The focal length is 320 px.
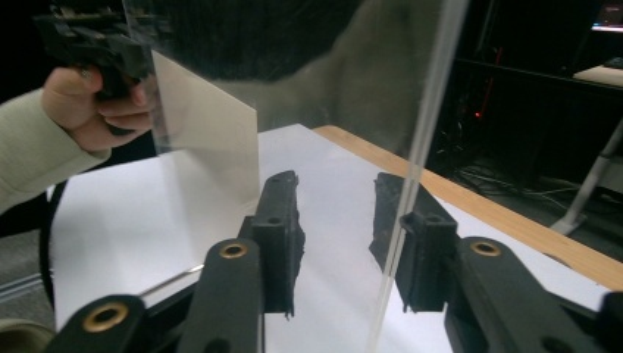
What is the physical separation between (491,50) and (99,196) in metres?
2.03

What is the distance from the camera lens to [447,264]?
72 mm

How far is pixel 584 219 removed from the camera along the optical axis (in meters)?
1.51

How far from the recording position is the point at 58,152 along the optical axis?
31.4 cm

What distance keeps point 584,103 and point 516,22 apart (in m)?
0.57

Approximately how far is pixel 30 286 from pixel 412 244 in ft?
5.26

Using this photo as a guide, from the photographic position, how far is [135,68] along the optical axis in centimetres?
22.1

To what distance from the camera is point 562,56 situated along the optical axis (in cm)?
147.2

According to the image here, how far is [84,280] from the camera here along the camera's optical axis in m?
0.34

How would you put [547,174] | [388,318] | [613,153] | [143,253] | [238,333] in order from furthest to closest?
[547,174], [613,153], [143,253], [388,318], [238,333]

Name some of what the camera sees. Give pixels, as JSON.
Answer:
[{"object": "card", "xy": [209, 138]}]

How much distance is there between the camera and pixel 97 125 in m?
0.31

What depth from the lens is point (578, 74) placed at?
101.1 cm

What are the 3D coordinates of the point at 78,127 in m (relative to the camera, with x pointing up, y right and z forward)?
(0.047, -0.223, 0.304)

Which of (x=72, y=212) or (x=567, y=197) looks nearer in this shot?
(x=72, y=212)

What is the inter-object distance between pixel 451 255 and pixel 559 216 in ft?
6.33

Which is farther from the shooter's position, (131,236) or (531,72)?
(531,72)

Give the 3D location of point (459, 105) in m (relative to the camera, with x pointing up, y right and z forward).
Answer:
(0.385, 0.804, 1.727)
